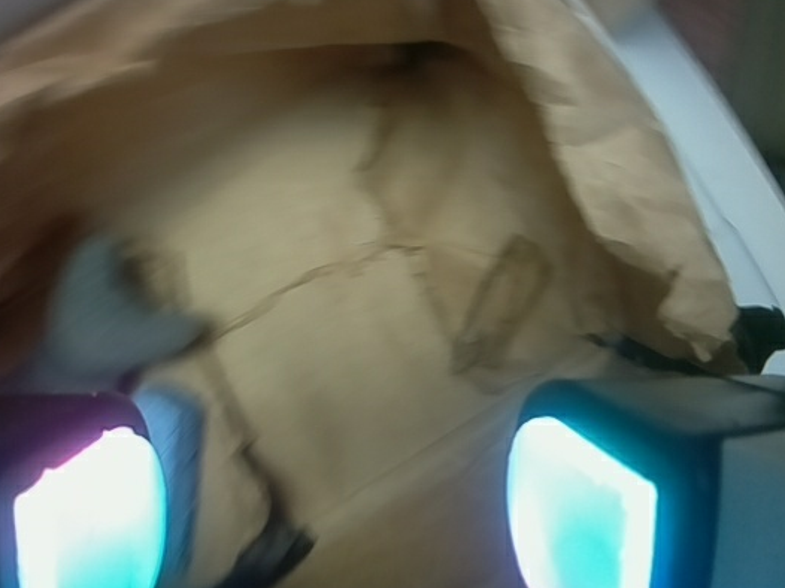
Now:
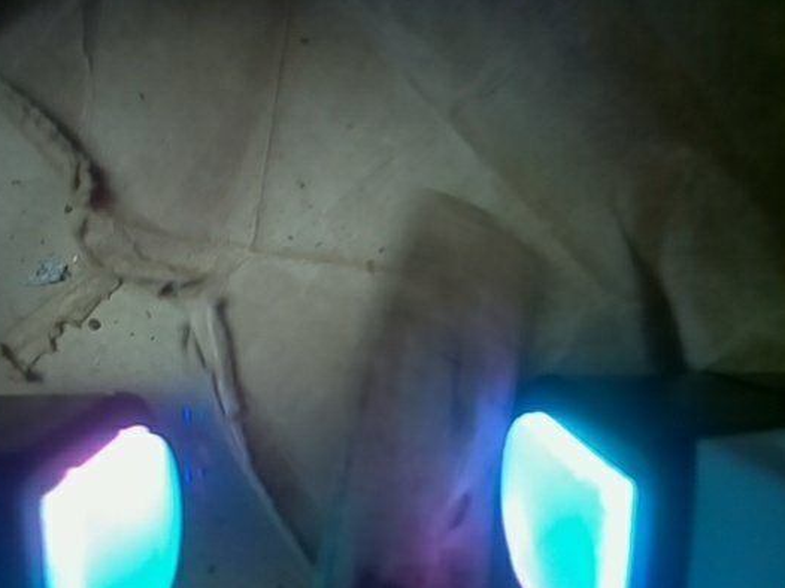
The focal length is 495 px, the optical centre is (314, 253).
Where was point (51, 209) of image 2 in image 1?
[371, 209]
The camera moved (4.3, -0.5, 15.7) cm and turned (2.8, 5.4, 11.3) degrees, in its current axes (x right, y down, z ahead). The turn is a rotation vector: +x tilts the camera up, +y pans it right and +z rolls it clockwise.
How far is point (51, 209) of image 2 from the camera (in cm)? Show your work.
Match in image 1: (371, 209)
Lens distortion: small
With the camera's turn undone = (371, 209) rotated by (-2.8, -5.4, -11.3) degrees = (317, 228)
Disparity in x = 317 - 51 = 266 px
Pixels from centre = 317 - 314 = 3 px
Depth = (focal length × move right - pixels from centre × move ahead) / disparity = (495 × 4.3 - 3 × 15.7) / 266 = (2128.5 - 47.1) / 266 = 2081.4 / 266 = 7.8 cm
